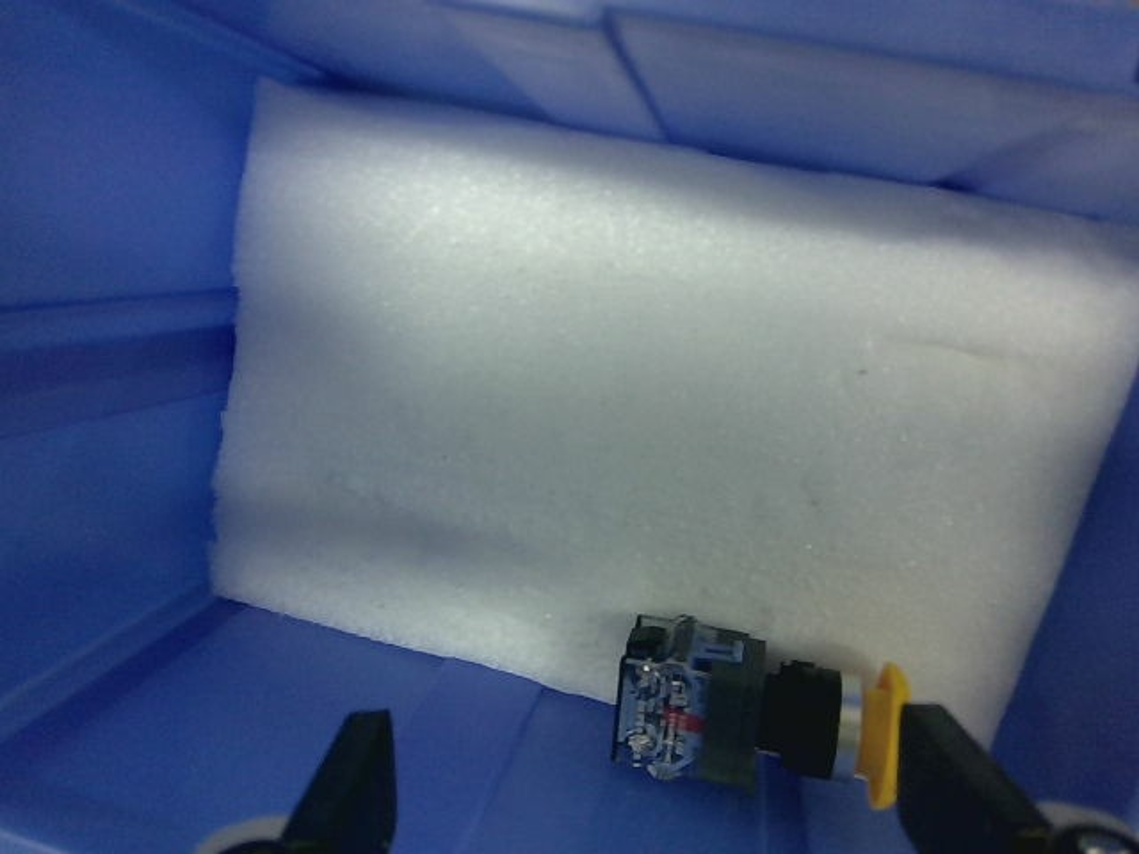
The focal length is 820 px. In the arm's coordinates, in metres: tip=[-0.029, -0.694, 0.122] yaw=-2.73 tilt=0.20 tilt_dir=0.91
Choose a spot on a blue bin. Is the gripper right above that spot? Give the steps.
Blue bin: at (171, 712)
Spot straight below the gripper: (669, 558)
Gap right in the picture ~ -0.128 m
Gap up in the picture ~ -0.029 m
Picture right, in the arm's axes = (cos(yaw), sin(yaw)) = (cos(-2.73), sin(-2.73)) = (-0.916, -0.400)
Picture up, in the arm's axes = (-sin(yaw), cos(yaw)) = (0.400, -0.916)
Move = gap right * picture right + gap up * picture up = -0.128 * (-0.916, -0.400) + (-0.029) * (0.400, -0.916) = (0.106, 0.078) m
Goal = tip + move = (-0.029, -0.694) + (0.106, 0.078) = (0.077, -0.616) m
Distance to move = sqrt(0.106**2 + 0.078**2) = 0.132 m
Lined up (within 0.02 m)? 0.132 >= 0.02, so no
